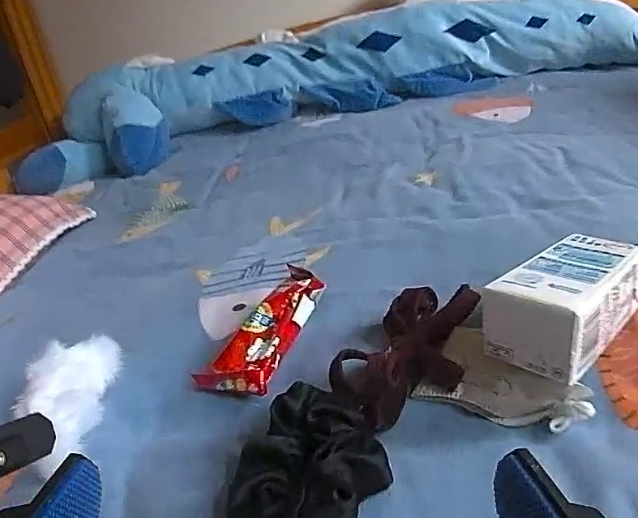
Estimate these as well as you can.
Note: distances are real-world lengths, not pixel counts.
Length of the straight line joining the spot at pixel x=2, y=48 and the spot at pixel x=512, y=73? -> 114.6 centimeters
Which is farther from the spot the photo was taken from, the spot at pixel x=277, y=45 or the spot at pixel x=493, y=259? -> the spot at pixel x=277, y=45
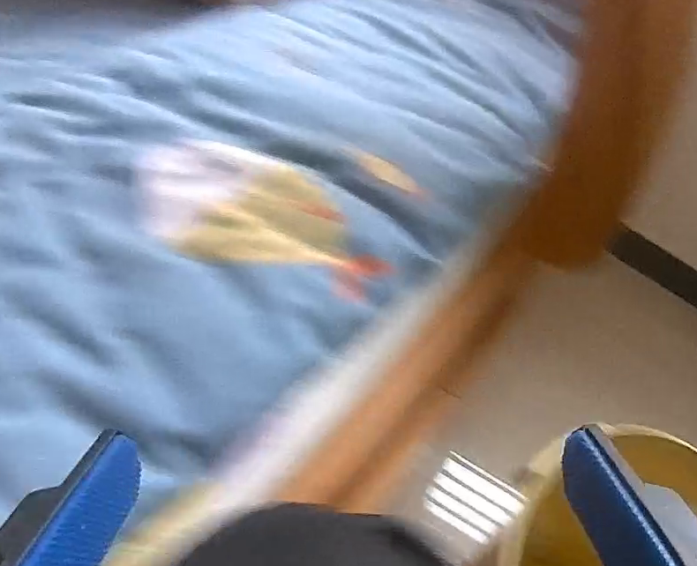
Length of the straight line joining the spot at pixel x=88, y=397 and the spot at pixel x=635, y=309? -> 100.9 centimeters
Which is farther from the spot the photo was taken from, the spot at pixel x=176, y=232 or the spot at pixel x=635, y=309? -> the spot at pixel x=635, y=309
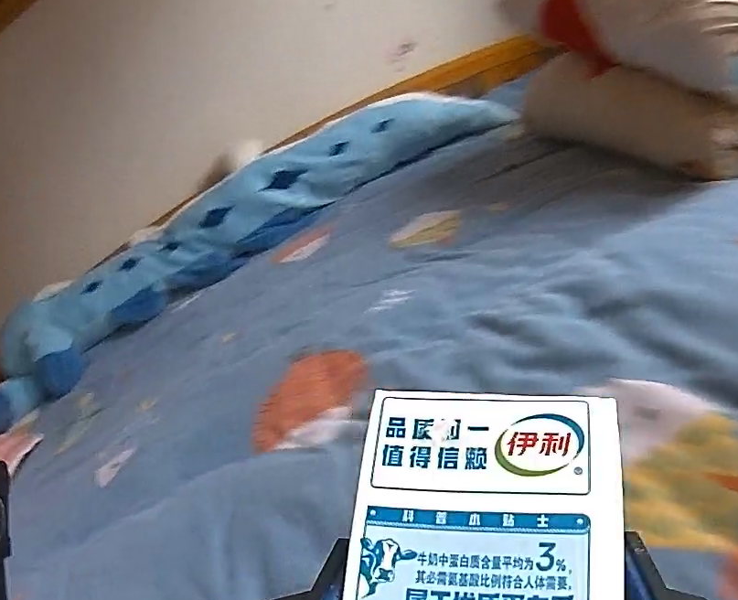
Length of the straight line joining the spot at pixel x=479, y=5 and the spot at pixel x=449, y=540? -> 149.3 centimeters
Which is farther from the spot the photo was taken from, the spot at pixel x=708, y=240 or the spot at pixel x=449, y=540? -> the spot at pixel x=708, y=240
